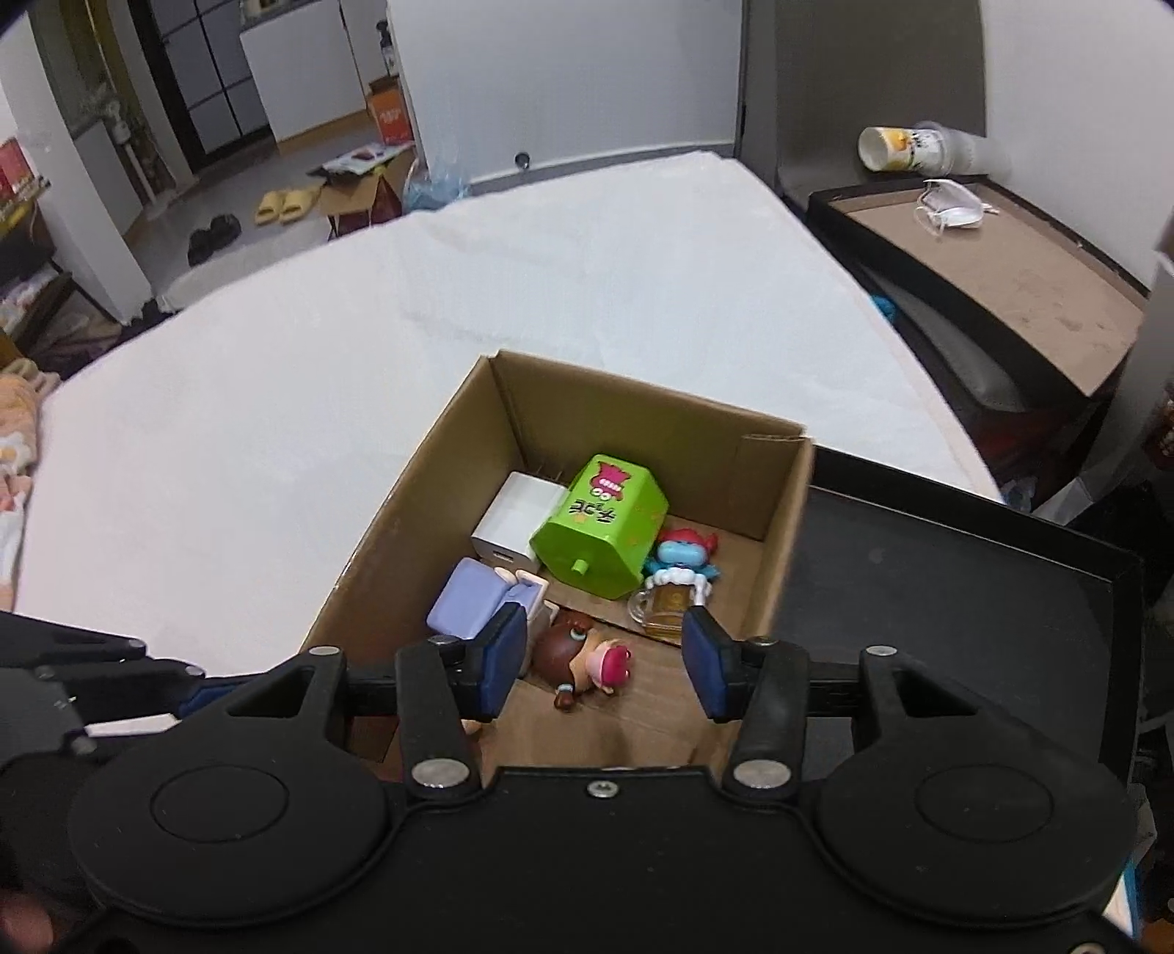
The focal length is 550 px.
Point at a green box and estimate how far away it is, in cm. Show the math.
Position in the image: (593, 544)
Edge pixels: (557, 508), (653, 544)
Span in pixels = √((653 − 557)² + (544 − 508)²) = 103 px
Physical span ≈ 4.7 cm
Depth = focal length × physical span / span in pixels = 550 × 4.7 / 103 = 25.1 cm
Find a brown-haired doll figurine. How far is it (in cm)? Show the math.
Position in the image: (572, 654)
Edge pixels: (545, 631), (606, 693)
Span in pixels = √((606 − 545)² + (693 − 631)²) = 87 px
Physical span ≈ 3.8 cm
Depth = focal length × physical span / span in pixels = 550 × 3.8 / 87 = 24.0 cm
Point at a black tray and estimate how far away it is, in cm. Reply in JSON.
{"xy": [1029, 610], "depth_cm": 23.8}
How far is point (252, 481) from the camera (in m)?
0.34
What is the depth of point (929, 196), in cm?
51.8
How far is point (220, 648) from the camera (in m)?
0.27
